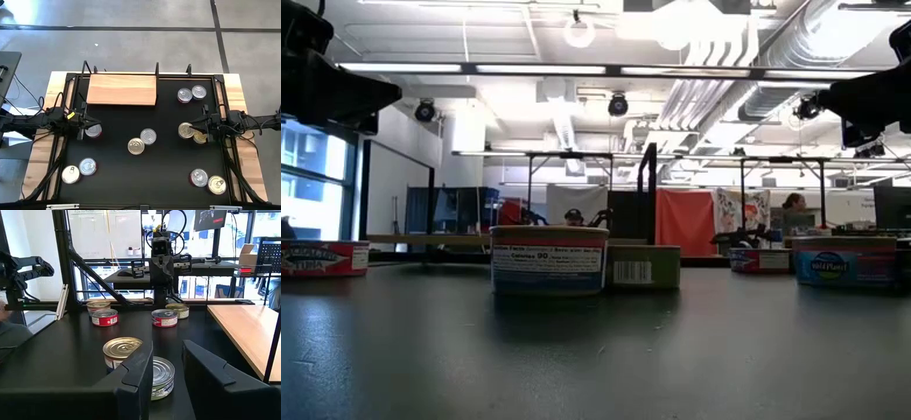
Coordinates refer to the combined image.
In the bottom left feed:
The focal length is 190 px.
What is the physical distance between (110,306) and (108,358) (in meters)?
0.439

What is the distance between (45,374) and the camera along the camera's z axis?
0.396 m

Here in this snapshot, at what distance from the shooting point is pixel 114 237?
2720 mm

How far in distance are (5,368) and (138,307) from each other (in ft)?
1.569

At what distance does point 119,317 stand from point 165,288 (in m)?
0.206

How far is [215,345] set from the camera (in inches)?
18.69

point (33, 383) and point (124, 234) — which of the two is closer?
point (33, 383)

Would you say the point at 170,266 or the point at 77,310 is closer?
the point at 170,266

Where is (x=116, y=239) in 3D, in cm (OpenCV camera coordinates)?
(-33.2, -107.0, 272.4)

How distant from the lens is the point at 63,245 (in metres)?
0.684

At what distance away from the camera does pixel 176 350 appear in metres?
0.464

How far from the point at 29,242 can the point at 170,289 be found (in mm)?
2772

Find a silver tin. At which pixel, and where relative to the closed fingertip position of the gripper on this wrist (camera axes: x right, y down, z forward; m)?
[161, 376], offset (0.020, 0.089, 0.219)

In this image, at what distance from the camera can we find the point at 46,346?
0.511m

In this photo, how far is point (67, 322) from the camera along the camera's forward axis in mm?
670

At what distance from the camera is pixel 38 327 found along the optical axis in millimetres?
637

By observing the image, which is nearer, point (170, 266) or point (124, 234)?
point (170, 266)

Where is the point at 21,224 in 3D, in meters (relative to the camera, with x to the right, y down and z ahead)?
(-1.581, -1.217, 2.616)
